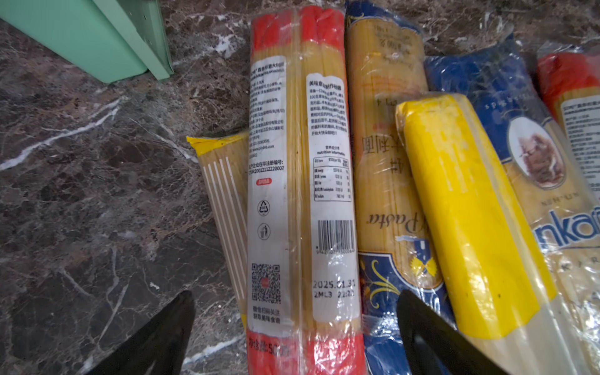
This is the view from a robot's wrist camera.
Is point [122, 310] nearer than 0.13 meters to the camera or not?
no
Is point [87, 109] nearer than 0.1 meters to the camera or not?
no
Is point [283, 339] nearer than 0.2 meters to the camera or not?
yes
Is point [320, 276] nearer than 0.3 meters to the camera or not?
yes
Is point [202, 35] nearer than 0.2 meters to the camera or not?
no
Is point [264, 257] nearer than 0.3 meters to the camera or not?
yes
